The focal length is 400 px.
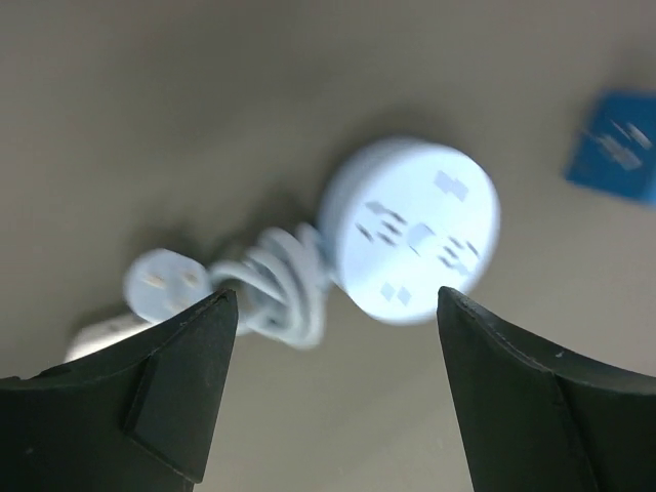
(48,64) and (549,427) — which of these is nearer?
(549,427)

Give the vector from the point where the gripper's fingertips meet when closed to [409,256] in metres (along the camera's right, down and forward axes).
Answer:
(0.040, -0.014, 0.066)

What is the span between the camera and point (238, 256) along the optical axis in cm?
21.8

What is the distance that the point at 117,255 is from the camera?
0.649 ft

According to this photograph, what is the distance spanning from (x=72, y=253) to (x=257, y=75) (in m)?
0.12

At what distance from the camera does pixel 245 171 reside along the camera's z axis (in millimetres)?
201

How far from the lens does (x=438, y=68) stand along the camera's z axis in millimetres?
211

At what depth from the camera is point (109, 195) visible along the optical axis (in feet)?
0.61

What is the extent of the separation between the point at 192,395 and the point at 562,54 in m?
0.26

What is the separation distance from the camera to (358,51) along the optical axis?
7.68 inches

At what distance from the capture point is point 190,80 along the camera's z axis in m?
0.18

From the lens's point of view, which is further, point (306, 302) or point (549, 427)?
point (306, 302)

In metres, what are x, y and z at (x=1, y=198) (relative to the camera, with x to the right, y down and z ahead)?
(-0.145, -0.021, 0.173)

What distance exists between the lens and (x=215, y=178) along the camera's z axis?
0.650 ft

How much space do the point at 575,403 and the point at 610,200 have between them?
28.9cm

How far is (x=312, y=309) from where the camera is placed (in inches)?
8.06

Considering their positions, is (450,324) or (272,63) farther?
(272,63)

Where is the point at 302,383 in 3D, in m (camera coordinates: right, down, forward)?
(-0.020, 0.092, 0.268)

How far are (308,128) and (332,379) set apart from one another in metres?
0.17

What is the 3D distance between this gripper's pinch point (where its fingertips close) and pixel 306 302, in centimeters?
5.6

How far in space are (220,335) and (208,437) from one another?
0.03 meters

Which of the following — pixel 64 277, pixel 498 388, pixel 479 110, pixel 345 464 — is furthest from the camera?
pixel 345 464

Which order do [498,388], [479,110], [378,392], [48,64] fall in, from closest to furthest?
[498,388]
[48,64]
[479,110]
[378,392]

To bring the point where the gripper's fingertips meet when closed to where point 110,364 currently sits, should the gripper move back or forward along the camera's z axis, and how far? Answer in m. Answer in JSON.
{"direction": "back", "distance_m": 0.070}

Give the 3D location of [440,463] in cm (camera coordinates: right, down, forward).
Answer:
(9.6, 19.5, 35.6)

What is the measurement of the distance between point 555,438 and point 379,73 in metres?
0.18

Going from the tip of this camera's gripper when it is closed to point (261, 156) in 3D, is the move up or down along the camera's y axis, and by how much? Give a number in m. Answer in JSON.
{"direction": "up", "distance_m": 0.064}
